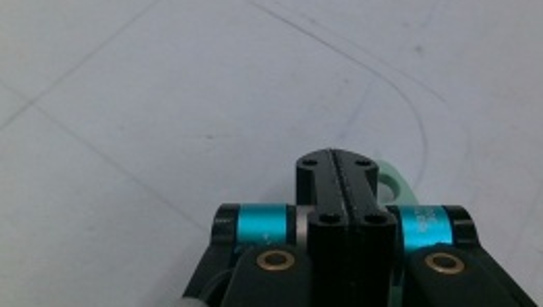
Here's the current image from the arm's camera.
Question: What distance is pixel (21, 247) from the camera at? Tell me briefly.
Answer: The distance between the lens and pixel (21, 247) is 10.7 cm.

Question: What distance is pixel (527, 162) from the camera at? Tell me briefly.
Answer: The distance between the lens and pixel (527, 162) is 12.0 cm.

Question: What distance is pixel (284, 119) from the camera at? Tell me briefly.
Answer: The distance between the lens and pixel (284, 119) is 12.6 cm.

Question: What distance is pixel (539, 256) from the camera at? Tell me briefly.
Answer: The distance between the lens and pixel (539, 256) is 10.7 cm.

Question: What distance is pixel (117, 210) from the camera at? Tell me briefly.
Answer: The distance between the lens and pixel (117, 210) is 11.1 cm.

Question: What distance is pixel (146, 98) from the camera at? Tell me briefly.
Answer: The distance between the lens and pixel (146, 98) is 12.8 cm.

